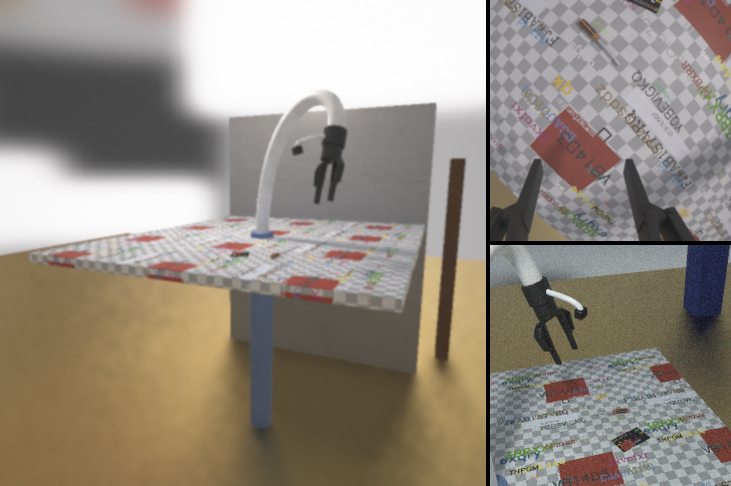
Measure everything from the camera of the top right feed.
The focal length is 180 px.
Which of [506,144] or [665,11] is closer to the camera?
[665,11]

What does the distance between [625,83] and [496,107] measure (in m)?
0.245

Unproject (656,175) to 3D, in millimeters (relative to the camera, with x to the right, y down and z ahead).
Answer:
(88, 102, 315)

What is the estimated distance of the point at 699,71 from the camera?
0.274 meters

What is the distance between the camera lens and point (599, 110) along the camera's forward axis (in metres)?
0.290

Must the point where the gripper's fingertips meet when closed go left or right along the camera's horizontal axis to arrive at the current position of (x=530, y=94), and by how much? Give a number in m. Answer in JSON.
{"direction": "left", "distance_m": 0.116}

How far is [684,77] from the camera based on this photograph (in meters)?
0.276

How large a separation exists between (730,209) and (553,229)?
1.441 metres

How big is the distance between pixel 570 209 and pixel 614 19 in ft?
1.226

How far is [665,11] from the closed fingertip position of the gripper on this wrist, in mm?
275

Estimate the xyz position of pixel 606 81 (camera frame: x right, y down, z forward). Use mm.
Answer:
(-5, -63, 280)

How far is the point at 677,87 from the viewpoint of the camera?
280 mm

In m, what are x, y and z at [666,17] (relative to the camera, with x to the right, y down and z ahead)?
(0.100, -0.170, 0.255)

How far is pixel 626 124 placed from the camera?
11.60 inches

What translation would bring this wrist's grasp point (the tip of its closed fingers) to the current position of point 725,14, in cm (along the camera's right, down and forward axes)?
(25.0, -23.6, 10.1)

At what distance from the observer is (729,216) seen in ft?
1.129

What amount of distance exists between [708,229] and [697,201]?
12.6 centimetres

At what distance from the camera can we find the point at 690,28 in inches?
10.14

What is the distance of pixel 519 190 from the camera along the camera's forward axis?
330 millimetres

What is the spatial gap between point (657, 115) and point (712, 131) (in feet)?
0.387

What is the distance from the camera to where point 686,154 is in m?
0.306

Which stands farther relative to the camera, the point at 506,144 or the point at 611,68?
the point at 506,144

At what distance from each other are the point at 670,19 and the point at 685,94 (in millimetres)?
129
